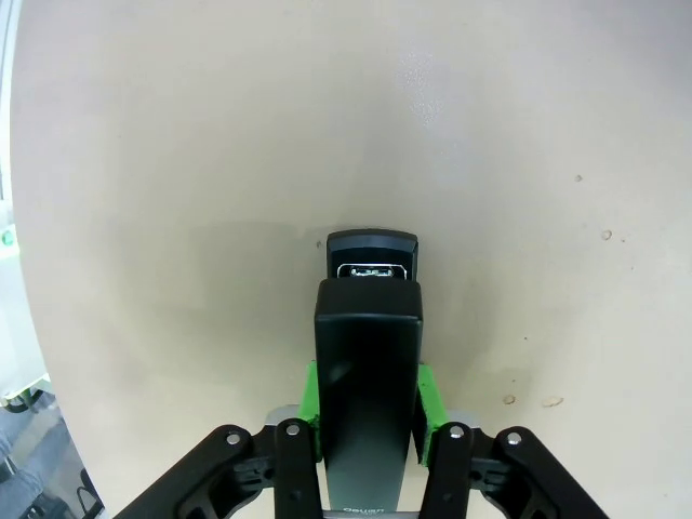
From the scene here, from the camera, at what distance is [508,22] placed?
0.116 m

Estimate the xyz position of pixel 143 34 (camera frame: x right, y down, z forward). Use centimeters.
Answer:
(-8.8, -10.1, 13.2)

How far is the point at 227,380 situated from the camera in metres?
0.172

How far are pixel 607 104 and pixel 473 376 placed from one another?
0.125m

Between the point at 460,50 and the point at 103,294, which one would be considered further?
the point at 103,294

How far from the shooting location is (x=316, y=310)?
99mm

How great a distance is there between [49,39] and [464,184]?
21.8 cm

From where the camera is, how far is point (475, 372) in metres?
0.155

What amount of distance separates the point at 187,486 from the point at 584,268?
0.156 metres

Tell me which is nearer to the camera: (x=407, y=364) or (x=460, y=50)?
(x=407, y=364)

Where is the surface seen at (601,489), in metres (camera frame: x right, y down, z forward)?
(0.151, 0.131, 0.167)

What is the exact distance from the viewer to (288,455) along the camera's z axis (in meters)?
0.092

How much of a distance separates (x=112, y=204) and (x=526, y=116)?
0.177 metres

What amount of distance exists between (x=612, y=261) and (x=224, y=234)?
0.160m

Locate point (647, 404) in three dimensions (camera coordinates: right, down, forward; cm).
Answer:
(15.6, 7.2, 15.0)

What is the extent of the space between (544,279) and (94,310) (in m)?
0.213

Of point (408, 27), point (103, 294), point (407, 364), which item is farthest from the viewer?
point (103, 294)

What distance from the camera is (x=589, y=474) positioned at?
0.165 metres

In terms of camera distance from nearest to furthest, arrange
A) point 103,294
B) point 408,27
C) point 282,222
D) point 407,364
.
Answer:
1. point 407,364
2. point 408,27
3. point 282,222
4. point 103,294

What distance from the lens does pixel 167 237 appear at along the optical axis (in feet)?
0.513

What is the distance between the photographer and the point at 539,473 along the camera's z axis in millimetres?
82

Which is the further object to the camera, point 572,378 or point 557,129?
point 572,378

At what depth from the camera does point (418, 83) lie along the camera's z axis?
0.418ft
